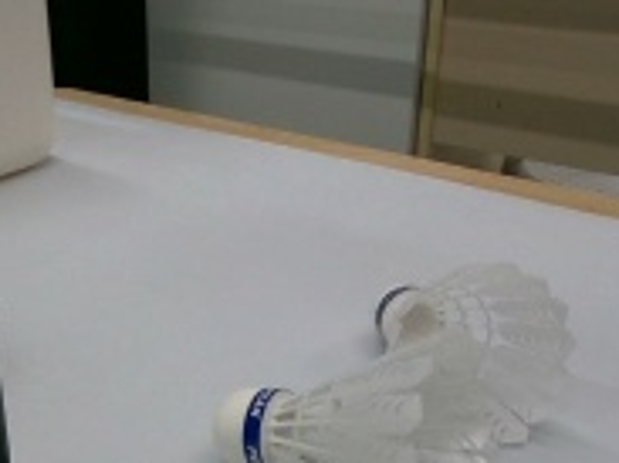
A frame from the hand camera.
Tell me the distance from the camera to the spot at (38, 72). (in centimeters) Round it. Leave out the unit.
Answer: 46
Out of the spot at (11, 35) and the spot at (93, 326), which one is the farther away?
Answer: spot at (11, 35)
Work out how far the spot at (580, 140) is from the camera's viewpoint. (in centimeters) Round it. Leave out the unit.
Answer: 146
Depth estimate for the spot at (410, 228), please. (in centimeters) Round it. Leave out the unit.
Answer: 40
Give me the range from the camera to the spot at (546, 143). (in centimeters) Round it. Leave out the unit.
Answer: 150
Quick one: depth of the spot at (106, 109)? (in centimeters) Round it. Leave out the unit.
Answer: 63
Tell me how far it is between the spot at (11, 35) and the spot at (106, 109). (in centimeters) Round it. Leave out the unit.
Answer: 20
